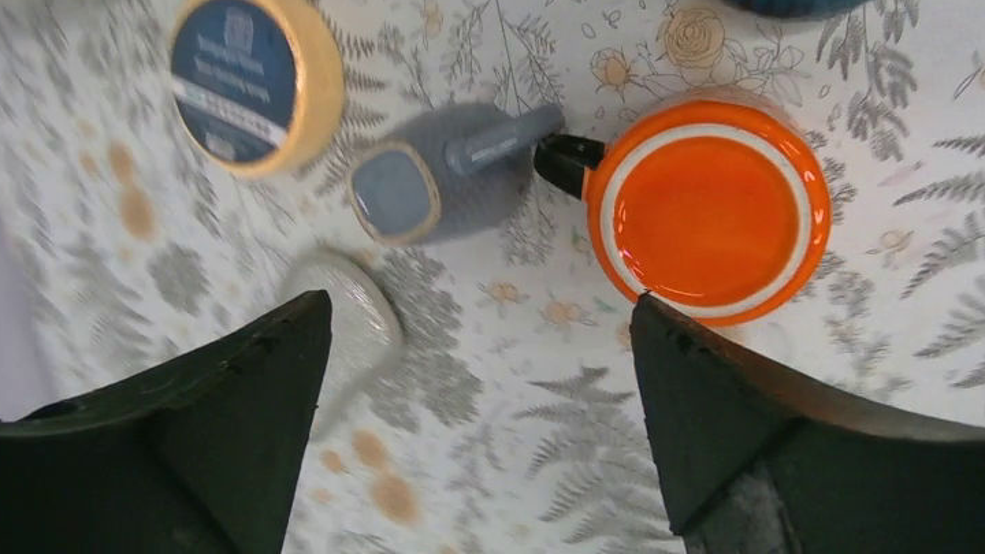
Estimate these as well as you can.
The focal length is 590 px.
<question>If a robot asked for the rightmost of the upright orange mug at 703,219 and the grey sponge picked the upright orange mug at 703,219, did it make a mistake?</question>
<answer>no</answer>
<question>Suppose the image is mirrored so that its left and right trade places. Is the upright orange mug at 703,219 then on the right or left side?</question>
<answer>left</answer>
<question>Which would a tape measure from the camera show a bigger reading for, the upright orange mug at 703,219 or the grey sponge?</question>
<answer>the grey sponge</answer>
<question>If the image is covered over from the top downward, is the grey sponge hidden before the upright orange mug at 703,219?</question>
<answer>no</answer>
